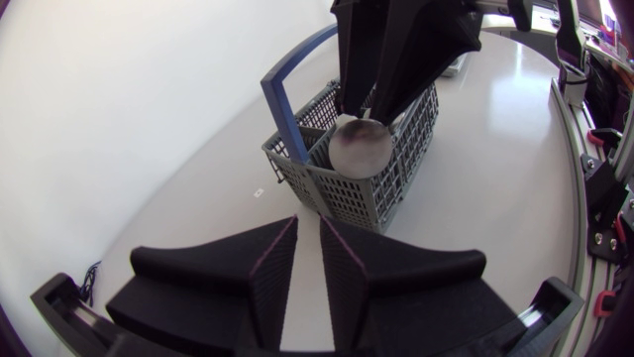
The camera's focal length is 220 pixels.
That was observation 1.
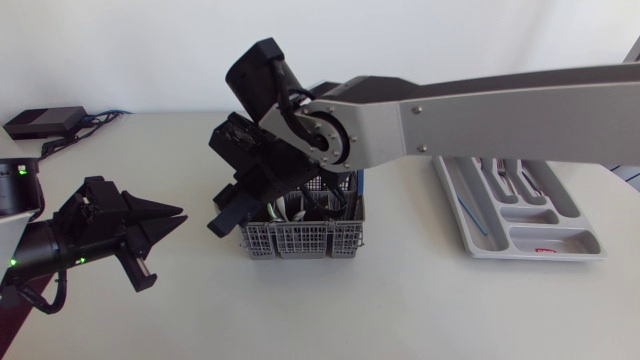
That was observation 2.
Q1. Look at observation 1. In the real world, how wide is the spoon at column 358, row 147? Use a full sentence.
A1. The physical width of the spoon at column 358, row 147 comes out to 1.6 in.

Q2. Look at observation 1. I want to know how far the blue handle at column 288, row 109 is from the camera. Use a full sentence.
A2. The blue handle at column 288, row 109 has a depth from the camera of 7.4 in.

